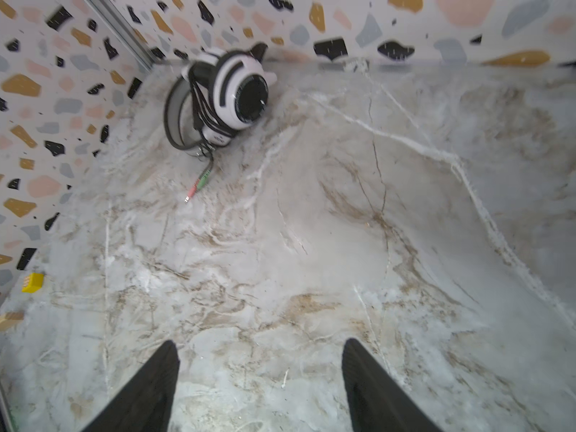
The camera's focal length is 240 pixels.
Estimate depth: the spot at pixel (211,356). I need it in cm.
29.3 centimetres
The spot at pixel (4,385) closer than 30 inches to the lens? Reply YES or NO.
YES
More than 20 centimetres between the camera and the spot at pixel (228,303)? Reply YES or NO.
YES
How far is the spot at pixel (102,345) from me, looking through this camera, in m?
0.347 metres
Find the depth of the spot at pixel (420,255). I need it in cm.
26.7 centimetres
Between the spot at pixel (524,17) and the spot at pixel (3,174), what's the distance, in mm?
905 millimetres
